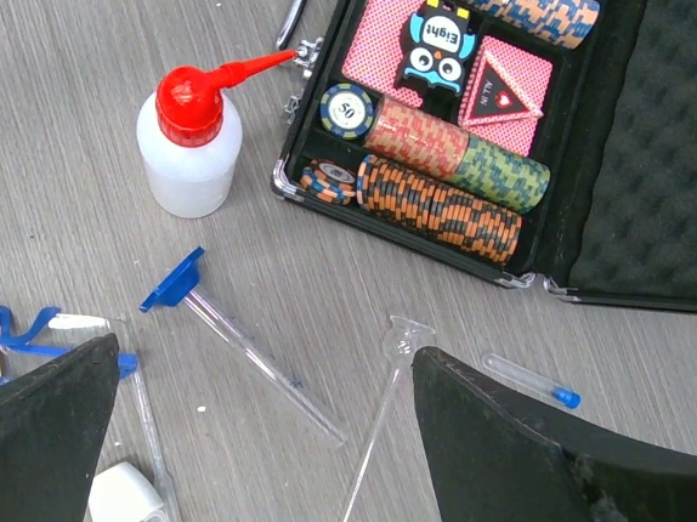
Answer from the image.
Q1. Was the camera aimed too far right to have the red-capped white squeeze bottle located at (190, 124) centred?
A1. yes

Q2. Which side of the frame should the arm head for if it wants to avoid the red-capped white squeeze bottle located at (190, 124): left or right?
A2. right

